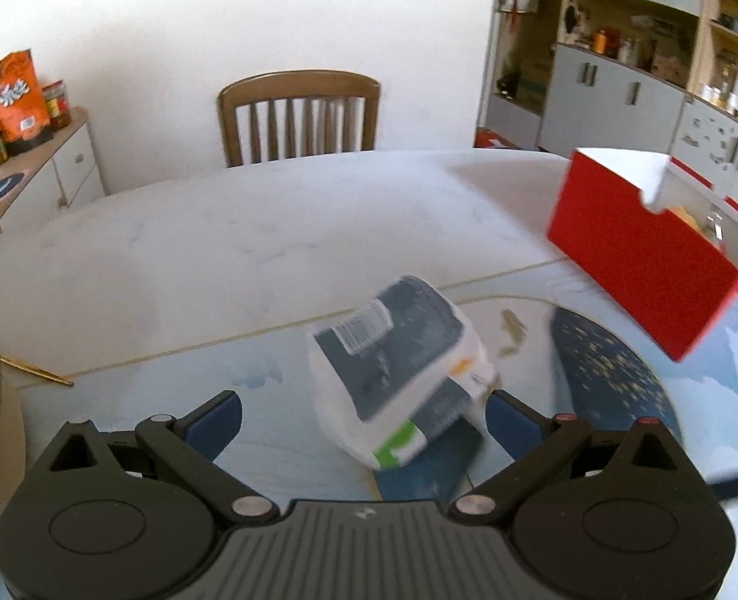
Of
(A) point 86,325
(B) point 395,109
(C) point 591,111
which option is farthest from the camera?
(C) point 591,111

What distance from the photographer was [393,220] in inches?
15.27

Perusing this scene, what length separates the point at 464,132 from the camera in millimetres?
1275

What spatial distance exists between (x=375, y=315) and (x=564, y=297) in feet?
0.703

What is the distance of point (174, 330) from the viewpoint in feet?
0.862

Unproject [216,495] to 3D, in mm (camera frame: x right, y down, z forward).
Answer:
(-29, 37, 61)

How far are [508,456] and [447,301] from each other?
103 millimetres

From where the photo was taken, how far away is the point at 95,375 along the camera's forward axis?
0.734ft

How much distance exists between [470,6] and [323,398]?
4.302 feet

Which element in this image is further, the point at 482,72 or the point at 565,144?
the point at 565,144

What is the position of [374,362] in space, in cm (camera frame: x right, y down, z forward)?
(0.3, 3.0, 18.3)

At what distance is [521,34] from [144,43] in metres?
2.652

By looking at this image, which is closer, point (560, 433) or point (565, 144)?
point (560, 433)

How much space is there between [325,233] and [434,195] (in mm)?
152

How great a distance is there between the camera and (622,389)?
0.240m

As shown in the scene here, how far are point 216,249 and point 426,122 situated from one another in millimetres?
1080

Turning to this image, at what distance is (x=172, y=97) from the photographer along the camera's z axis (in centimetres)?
84.3

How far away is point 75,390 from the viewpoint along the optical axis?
21.1cm

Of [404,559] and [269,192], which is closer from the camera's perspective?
[404,559]

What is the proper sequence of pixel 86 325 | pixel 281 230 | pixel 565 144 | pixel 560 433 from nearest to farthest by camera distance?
pixel 560 433 < pixel 86 325 < pixel 281 230 < pixel 565 144

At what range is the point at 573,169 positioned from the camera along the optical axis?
1.067ft

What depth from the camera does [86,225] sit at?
36.7 centimetres

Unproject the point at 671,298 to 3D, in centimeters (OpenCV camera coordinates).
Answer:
(26.3, -0.2, 25.5)
